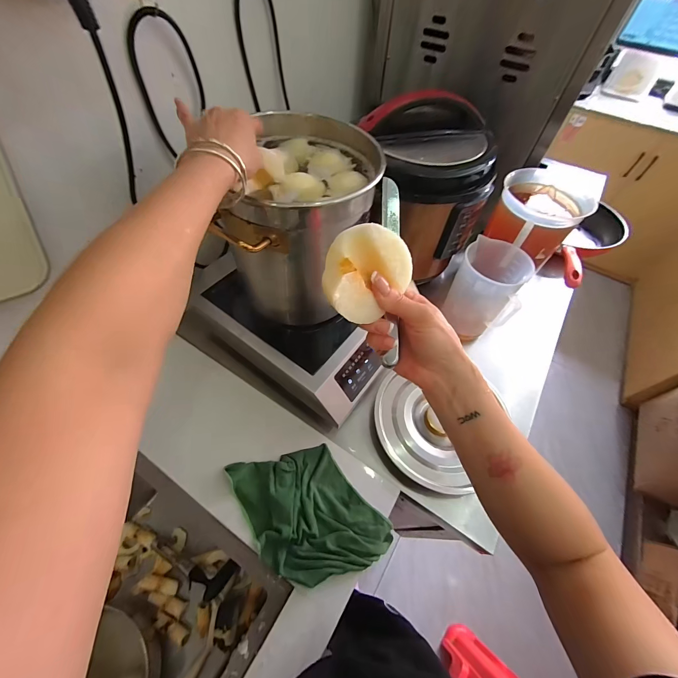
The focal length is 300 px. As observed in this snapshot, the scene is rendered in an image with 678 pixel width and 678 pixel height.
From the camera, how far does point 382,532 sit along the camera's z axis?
485 millimetres

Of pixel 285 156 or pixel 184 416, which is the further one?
pixel 184 416

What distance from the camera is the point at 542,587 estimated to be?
0.925 ft

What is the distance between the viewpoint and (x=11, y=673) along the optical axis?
101 millimetres

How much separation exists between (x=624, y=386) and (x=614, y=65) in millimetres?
1580

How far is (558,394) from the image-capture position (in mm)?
1341

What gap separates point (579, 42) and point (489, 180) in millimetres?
278

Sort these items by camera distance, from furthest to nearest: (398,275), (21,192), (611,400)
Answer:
1. (611,400)
2. (21,192)
3. (398,275)

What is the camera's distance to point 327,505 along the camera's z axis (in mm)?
498

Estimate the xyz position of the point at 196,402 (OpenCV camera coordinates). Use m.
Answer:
(-0.277, 0.123, 0.580)

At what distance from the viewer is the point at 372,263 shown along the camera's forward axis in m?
0.252

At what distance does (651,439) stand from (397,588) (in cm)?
112.3

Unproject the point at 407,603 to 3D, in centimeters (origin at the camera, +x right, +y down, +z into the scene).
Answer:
(23.4, 89.9, 101.6)

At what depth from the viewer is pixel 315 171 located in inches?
18.41

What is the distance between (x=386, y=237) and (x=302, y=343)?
44.7 centimetres

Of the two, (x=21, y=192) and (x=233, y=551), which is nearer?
(x=21, y=192)

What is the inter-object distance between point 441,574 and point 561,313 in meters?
1.000

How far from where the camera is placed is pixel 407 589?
103.5cm

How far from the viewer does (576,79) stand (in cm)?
59.5

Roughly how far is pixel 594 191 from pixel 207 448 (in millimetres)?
1522

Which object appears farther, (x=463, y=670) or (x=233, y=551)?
(x=463, y=670)

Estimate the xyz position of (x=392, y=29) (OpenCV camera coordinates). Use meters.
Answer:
(0.126, -0.733, 0.707)

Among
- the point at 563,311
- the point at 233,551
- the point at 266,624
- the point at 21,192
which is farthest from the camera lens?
the point at 563,311
